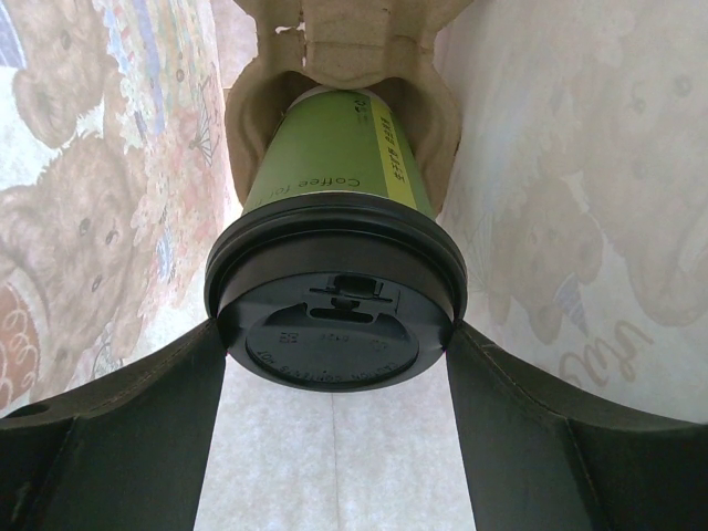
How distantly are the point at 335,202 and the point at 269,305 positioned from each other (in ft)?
0.114

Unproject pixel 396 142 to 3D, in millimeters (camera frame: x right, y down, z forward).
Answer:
(16, -52, 174)

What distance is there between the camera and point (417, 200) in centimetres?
14.7

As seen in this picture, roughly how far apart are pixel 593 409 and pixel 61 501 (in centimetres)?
8.5

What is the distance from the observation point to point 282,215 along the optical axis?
4.77 inches

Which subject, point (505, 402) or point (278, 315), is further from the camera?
point (278, 315)

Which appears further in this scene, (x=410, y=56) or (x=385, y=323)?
(x=410, y=56)

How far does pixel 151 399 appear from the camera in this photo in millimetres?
88

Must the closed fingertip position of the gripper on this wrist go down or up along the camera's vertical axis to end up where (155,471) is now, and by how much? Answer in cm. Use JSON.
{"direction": "down", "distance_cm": 2.3}

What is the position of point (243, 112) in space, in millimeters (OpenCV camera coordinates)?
(-52, -73, 199)

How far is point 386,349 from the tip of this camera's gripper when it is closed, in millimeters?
21

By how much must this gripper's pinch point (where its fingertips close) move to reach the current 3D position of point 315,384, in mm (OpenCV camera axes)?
(-8, 22, 7)

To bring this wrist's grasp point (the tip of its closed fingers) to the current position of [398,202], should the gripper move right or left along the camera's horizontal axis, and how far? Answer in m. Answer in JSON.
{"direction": "right", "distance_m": 0.018}

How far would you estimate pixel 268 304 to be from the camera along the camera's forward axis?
0.405 ft

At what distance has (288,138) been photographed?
0.571 feet

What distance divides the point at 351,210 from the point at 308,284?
0.023 meters

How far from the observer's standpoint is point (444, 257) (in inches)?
5.04

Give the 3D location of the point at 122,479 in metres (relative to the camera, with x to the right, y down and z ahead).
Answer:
(-0.042, 0.038, 0.077)

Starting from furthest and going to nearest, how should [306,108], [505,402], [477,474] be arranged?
[306,108] → [477,474] → [505,402]

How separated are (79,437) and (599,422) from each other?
7.7 cm

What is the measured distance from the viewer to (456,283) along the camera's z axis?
134mm

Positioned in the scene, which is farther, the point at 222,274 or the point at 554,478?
the point at 222,274

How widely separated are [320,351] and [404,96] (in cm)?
13.8

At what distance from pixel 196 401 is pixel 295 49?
0.154 m

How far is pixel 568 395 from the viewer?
81 millimetres

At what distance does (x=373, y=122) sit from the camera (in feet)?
0.579

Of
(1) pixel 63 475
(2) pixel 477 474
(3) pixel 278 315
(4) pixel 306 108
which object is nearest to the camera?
(1) pixel 63 475
